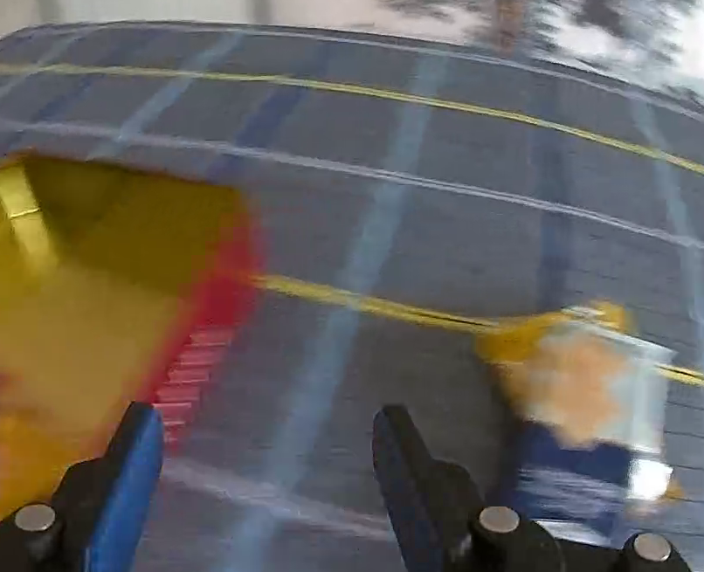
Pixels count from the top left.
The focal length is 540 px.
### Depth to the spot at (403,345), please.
25 centimetres.

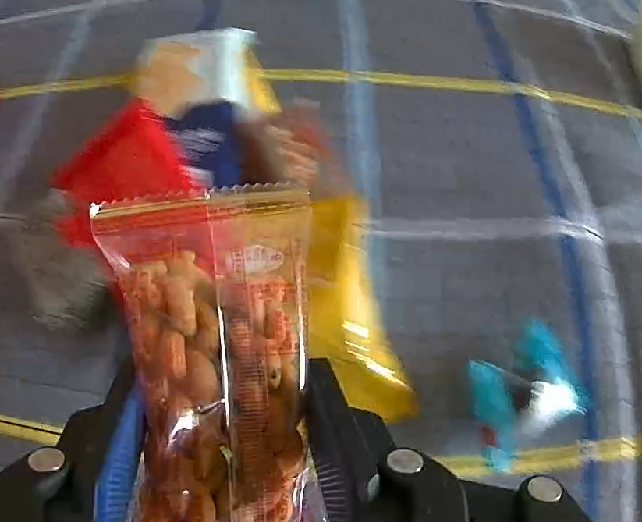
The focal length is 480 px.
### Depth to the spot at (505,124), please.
27 centimetres.

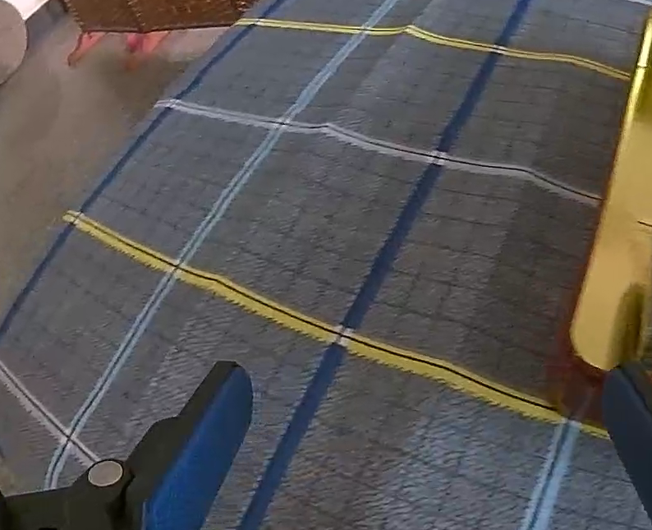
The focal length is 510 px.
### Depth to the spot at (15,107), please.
190 centimetres.

